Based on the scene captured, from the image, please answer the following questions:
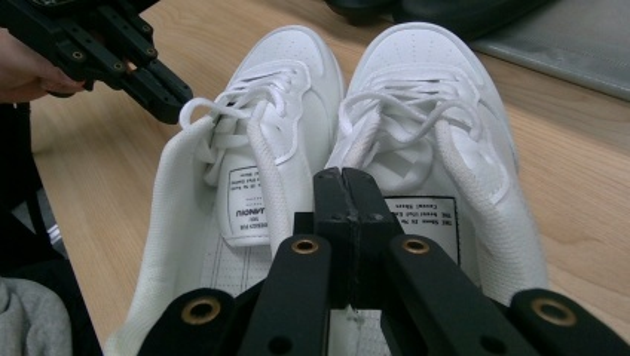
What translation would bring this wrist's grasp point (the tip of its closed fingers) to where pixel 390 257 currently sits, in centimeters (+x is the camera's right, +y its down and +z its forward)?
(0.8, 1.1, -4.1)

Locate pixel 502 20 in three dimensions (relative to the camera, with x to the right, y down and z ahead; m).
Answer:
(0.151, -0.126, 0.256)

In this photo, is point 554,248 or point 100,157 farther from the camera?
point 100,157

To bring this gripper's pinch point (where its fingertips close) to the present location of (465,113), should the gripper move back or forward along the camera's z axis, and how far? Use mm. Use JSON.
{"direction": "forward", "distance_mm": 21}

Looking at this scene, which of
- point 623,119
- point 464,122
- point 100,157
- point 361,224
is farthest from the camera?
point 100,157

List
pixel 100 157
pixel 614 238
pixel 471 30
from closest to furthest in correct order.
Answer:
pixel 614 238 → pixel 471 30 → pixel 100 157

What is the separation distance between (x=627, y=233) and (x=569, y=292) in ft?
0.159

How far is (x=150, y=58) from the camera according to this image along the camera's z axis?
236 millimetres

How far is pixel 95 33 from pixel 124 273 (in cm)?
18.0

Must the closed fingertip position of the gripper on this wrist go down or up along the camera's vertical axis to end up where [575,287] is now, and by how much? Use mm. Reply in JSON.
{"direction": "down", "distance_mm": 50}

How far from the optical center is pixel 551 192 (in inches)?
7.71

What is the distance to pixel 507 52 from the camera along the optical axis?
0.849 feet

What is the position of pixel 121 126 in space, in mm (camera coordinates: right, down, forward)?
(-208, -55, 346)

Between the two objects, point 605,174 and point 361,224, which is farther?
point 605,174

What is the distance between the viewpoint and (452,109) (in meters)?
0.136

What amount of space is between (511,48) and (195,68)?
0.318 metres

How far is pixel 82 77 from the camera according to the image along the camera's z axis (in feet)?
0.732

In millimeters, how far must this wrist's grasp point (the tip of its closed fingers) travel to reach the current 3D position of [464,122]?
62

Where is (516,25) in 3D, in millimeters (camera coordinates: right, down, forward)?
(174, -131, 276)

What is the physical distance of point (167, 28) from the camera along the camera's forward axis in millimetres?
446

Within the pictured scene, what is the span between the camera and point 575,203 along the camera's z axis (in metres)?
0.188

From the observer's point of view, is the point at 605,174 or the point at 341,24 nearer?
the point at 605,174

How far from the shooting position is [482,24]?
0.254 m

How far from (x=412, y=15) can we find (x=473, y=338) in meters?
0.279

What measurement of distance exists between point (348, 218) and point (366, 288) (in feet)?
0.059

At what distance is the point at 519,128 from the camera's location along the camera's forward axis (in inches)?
8.88

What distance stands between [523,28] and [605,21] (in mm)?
56
